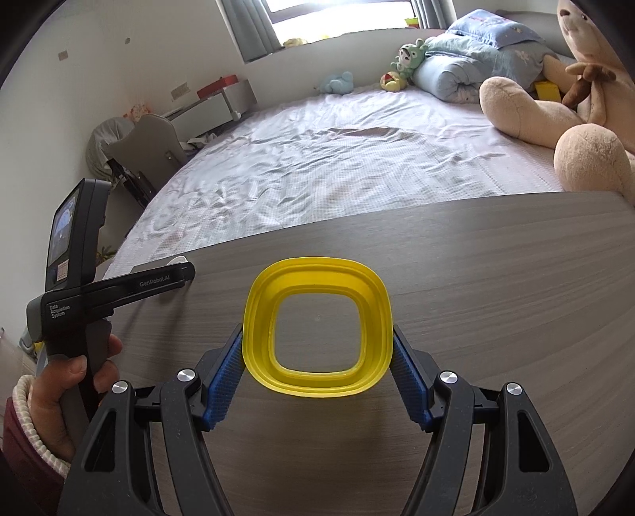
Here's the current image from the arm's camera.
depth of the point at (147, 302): 9.1 in
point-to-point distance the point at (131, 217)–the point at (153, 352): 68.6 in
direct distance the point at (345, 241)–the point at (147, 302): 9.2 in
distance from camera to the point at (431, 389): 2.7 in
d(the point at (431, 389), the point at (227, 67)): 74.3 in
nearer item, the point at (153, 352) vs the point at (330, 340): the point at (330, 340)
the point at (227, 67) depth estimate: 45.8 in
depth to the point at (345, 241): 8.0 in
